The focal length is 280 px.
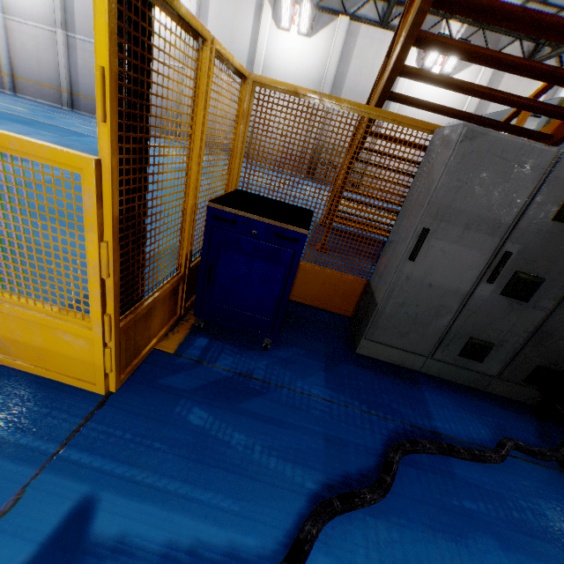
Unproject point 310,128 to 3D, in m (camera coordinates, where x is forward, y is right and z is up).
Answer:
(16.92, 1.72, 9.23)

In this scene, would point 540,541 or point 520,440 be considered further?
point 520,440

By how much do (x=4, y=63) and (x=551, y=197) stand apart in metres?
28.3

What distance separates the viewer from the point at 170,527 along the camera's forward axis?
4.52ft

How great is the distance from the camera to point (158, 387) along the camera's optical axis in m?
2.04

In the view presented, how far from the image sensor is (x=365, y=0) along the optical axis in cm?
1439

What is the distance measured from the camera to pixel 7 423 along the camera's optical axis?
1601mm

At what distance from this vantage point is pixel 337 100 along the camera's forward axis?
269cm

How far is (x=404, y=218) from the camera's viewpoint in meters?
2.67

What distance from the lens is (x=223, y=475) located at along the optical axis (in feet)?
5.38

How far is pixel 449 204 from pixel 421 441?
72.3 inches

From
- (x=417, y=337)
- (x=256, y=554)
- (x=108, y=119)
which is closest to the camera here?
(x=108, y=119)

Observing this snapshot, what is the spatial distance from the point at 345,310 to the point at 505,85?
19.1 metres

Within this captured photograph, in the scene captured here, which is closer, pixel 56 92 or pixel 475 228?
pixel 475 228

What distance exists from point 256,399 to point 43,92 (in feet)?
85.3

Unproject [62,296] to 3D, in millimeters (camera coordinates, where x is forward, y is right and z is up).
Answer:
(2637, -2056, -136)

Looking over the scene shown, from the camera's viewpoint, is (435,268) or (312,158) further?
(312,158)

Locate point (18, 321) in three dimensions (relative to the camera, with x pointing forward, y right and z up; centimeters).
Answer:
(175, -163, -24)

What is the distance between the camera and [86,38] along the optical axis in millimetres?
16781

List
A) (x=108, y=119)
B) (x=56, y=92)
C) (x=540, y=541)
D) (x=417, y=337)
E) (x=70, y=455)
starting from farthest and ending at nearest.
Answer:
(x=56, y=92), (x=417, y=337), (x=540, y=541), (x=70, y=455), (x=108, y=119)

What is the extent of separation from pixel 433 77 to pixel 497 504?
154 inches

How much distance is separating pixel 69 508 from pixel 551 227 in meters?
3.58

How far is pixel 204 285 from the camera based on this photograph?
247 centimetres
